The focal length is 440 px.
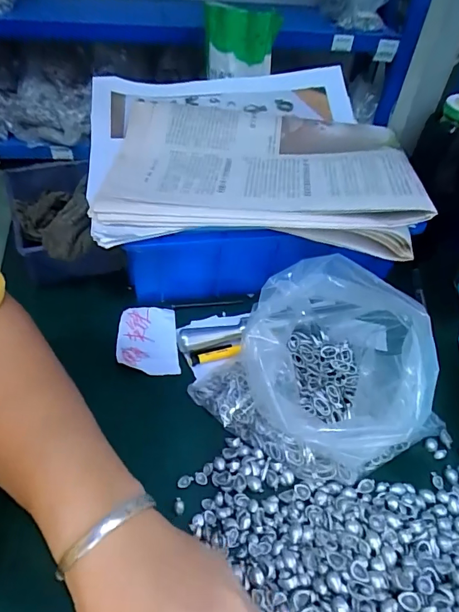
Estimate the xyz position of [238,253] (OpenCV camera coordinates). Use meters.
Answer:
(0.008, -0.049, 0.407)

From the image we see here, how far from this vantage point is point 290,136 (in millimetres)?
450

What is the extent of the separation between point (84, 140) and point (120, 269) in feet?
6.277

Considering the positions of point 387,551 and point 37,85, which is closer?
point 387,551

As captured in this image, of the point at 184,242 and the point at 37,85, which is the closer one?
the point at 184,242

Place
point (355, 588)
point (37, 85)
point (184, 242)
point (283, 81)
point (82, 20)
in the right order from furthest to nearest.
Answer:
point (37, 85) > point (82, 20) > point (283, 81) > point (184, 242) > point (355, 588)

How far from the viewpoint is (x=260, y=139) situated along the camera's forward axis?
1.439 ft

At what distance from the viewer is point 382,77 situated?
5.262 feet

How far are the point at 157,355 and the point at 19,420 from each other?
151mm

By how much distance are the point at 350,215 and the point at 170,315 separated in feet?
0.613

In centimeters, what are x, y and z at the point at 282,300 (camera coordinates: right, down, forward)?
(4.3, -0.4, 35.5)

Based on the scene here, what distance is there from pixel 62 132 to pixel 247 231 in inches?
77.97

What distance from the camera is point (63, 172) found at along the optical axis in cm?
51.4

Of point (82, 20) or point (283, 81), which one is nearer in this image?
point (283, 81)

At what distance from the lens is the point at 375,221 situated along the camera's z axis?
1.141ft

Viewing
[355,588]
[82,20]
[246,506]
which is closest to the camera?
[355,588]

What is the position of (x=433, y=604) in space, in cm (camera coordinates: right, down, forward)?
(12.2, 17.8, 26.2)

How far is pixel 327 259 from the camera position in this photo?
13.60 inches

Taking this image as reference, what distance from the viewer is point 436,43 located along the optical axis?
38.4cm

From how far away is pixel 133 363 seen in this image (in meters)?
0.378

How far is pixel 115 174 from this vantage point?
0.410 meters

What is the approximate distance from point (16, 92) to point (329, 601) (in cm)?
248.6

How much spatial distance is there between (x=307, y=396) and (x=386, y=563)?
11.8 cm
